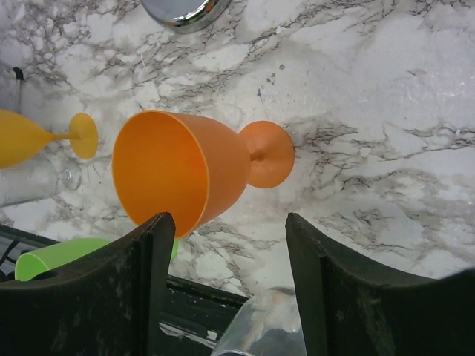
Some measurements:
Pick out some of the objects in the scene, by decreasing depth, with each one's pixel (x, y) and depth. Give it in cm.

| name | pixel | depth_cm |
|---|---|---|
| clear glass | [36, 179] | 43.0 |
| orange plastic goblet | [21, 139] | 36.7 |
| orange plastic goblet | [191, 168] | 24.2 |

